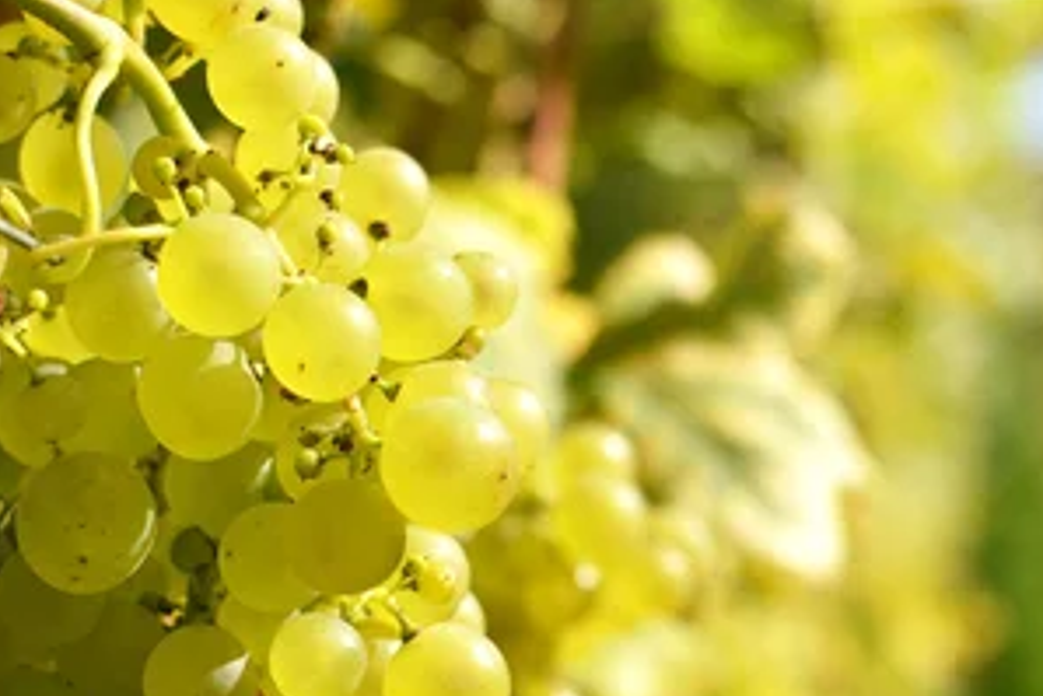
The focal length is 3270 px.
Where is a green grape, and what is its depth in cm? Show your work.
Location: (85, 522)
Endpoints: (68, 589), (103, 456)
Apparent size = √((103 − 68)² + (589 − 456)²) = 138 px
Real size ≈ 1.7 cm
Depth = focal length × real size ÷ apparent size = 3270 × 1.7 ÷ 138 = 40.3 cm
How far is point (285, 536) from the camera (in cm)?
40.3
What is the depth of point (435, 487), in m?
0.400
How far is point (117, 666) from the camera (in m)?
0.413
